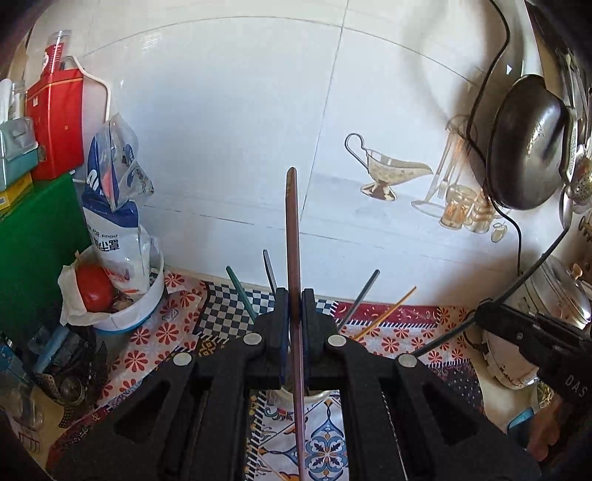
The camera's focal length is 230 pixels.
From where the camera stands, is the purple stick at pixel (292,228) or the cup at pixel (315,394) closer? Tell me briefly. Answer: The purple stick, by the look of it.
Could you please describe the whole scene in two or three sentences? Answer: A black gripper holds an upright brownish stick over a counter covered with a colourful patterned cloth, with several more sticks poking up behind it. A dark metal pan hangs on the right near a white lidded pot, while bags, a white container and a red box sit on the left. The wall behind is white tile decorated with pictures of glassware and a sauce boat.
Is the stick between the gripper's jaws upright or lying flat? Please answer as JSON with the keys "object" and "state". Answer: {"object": "stick between the gripper's jaws", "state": "upright"}
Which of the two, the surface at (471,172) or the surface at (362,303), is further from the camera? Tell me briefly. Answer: The surface at (362,303) is further.
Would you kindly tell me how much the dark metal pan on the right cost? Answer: I'm sorry, but the photo can't show what the pan cost.
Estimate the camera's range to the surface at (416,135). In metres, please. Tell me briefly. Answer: It's about 0.246 metres away.
